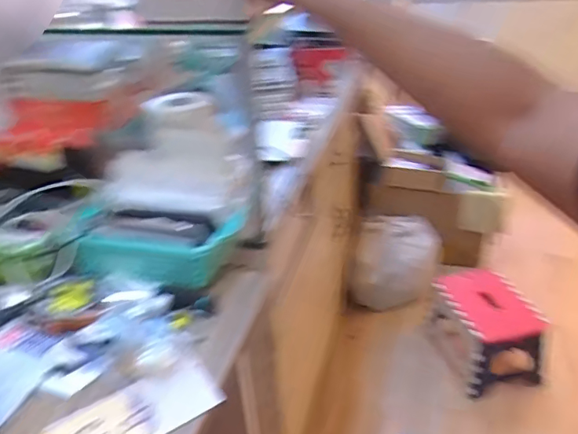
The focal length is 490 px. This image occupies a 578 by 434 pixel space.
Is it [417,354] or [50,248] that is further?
[417,354]

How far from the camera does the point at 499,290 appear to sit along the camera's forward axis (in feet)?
4.567

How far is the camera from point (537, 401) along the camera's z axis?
1329 mm

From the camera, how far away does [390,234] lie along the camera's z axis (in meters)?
1.634

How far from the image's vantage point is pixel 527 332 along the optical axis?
4.220 feet

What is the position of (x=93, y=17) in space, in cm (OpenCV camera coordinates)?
(-30.8, -31.4, 77.7)

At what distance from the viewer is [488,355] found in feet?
4.198

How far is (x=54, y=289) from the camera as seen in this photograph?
618mm

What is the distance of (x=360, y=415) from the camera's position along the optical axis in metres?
1.330

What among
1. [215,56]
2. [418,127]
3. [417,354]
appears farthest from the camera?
[418,127]

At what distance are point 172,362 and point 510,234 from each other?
4.648 feet

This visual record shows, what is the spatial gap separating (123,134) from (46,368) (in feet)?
1.308

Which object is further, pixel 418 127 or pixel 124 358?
pixel 418 127

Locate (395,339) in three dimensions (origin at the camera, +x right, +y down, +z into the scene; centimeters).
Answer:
(31.9, 36.7, 148.0)

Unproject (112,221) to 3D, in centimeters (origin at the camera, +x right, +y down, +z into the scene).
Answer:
(-23.8, 0.6, 66.7)

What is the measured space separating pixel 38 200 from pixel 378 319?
3.621 feet

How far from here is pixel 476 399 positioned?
1335 millimetres

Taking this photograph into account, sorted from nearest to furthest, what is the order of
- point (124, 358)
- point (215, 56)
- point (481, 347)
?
1. point (124, 358)
2. point (215, 56)
3. point (481, 347)

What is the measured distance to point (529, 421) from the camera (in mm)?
1316

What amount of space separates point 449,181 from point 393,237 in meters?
0.270

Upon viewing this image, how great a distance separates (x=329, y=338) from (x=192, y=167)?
87.5cm

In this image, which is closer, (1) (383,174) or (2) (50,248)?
(2) (50,248)

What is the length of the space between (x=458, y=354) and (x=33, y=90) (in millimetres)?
1281
